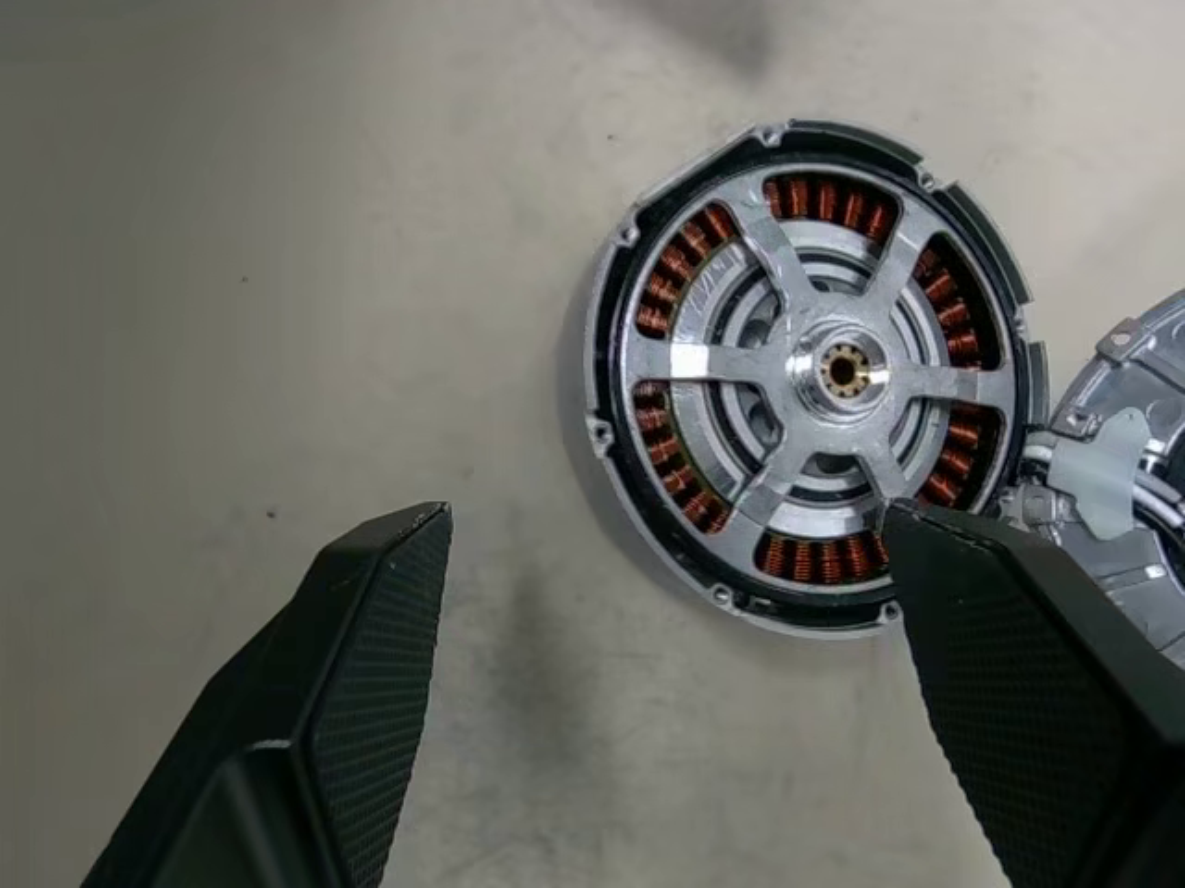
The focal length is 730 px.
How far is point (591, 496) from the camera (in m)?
0.141
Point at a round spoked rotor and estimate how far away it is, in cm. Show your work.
Location: (808, 352)
Edges: (656, 547), (946, 189)
Size in pixels = √((946 − 656)² + (547 − 189)²) = 461 px
Real size ≈ 9.1 cm
Depth = focal length × real size / size in pixels = 730 × 9.1 / 461 = 14.4 cm
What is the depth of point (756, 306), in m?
0.138
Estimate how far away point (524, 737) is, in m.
0.135
